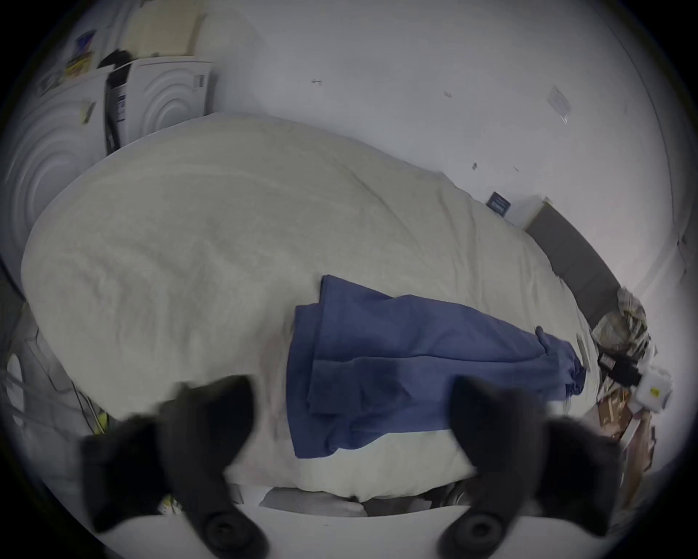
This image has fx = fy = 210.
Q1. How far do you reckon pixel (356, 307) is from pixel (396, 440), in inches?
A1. I'd say 6 in.

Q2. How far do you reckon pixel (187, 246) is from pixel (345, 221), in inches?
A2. I'd say 9 in.

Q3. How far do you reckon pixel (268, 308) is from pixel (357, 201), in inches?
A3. I'd say 11 in.

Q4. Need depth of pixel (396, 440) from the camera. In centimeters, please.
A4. Estimated at 16 cm.

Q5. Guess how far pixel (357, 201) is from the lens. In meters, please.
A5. I'd estimate 0.38 m.

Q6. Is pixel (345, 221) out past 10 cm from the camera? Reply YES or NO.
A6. YES

